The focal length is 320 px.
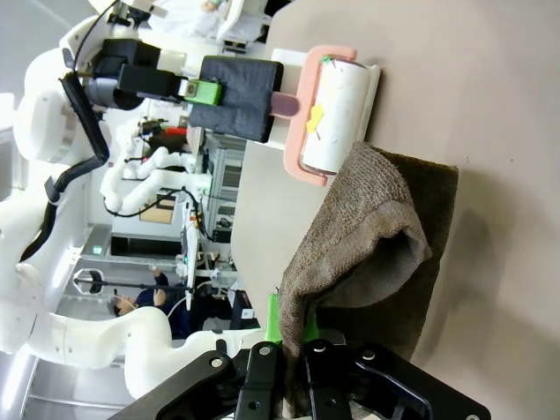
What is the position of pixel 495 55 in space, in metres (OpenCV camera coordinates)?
(0.146, -0.106, 0.167)

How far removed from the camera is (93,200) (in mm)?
5019

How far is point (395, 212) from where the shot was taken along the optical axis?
3.66 inches

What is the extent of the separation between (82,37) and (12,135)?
2.946 m

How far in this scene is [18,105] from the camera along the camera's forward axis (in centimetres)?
218.6

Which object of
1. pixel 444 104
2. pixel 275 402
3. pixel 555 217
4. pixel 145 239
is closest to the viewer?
pixel 275 402

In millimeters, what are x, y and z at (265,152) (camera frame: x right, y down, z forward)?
(-27, -112, 617)

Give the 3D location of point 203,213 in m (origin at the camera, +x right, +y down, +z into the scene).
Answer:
(-0.516, 0.026, 2.131)

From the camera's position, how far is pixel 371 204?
10.0cm

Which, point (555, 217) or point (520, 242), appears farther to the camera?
point (520, 242)

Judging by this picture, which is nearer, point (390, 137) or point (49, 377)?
point (390, 137)

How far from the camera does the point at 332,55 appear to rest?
0.279m

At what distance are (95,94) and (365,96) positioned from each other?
318 mm

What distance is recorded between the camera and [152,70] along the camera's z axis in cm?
29.4

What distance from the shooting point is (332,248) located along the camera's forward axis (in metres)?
0.102

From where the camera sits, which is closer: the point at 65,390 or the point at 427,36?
the point at 427,36

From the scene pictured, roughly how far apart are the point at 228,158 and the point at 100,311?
9.874 ft

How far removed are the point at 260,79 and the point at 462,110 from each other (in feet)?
0.641

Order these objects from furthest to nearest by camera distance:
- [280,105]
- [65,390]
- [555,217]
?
[65,390], [280,105], [555,217]

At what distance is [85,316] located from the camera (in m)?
3.445

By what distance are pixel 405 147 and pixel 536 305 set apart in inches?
6.59

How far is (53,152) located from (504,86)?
1.554 feet

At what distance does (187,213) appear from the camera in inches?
99.03
